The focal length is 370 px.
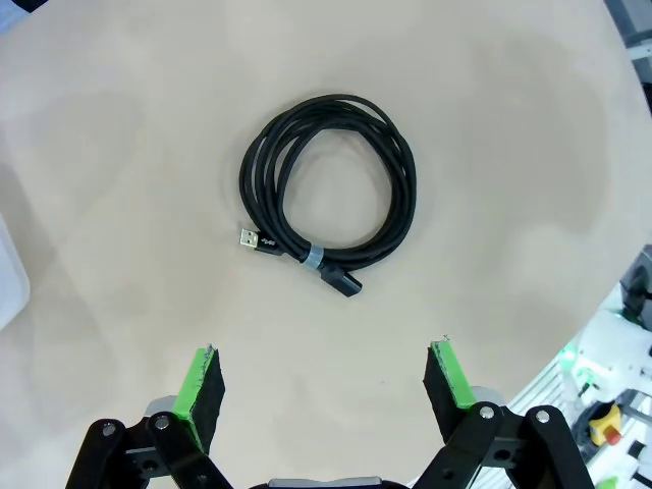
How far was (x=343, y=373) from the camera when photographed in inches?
12.12

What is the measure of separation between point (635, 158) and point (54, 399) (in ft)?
2.56

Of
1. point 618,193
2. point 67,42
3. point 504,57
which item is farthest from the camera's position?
point 618,193

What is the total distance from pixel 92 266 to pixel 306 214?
17.3 centimetres

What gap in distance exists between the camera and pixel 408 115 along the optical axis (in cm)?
29.9

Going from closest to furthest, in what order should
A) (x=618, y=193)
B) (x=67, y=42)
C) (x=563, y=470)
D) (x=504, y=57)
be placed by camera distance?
(x=563, y=470)
(x=67, y=42)
(x=504, y=57)
(x=618, y=193)

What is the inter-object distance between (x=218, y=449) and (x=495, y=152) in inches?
14.96

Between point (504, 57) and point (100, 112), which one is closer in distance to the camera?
point (100, 112)

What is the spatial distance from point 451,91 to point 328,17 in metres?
0.13

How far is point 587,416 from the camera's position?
639 mm

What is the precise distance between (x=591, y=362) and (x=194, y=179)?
727mm

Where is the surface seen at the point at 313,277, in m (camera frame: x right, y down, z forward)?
(-0.010, 0.021, 0.291)

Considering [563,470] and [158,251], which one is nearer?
[563,470]

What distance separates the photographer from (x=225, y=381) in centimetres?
28.1

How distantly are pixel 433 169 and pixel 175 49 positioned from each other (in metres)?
0.24

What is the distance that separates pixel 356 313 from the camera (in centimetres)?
30.4

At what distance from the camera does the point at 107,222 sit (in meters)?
0.24

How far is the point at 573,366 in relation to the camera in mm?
587

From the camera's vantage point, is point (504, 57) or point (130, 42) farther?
point (504, 57)

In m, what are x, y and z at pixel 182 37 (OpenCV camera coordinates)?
(-0.112, -0.168, 0.241)

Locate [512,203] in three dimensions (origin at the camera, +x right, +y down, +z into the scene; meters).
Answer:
(0.190, -0.048, 0.339)

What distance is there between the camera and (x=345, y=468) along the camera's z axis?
0.32 m

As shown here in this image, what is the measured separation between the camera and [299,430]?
0.993 ft
